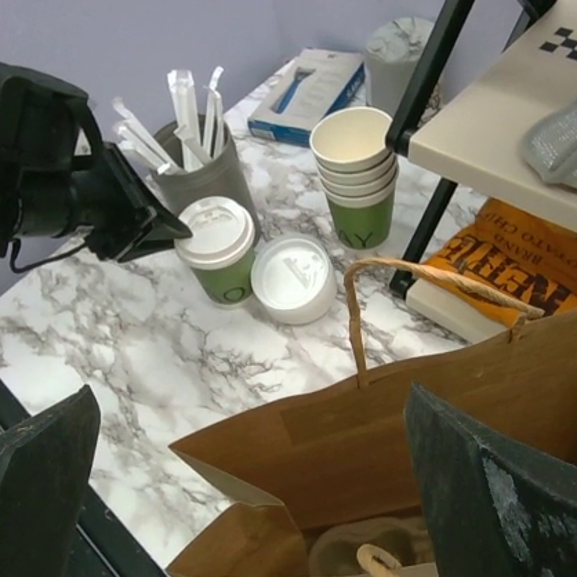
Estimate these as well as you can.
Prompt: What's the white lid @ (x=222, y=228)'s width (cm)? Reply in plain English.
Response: I'd estimate 6.7 centimeters.

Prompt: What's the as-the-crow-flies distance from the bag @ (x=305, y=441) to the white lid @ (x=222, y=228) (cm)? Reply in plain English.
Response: About 35.2 centimeters.

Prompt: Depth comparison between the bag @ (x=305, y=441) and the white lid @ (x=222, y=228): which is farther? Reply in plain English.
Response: That would be the white lid.

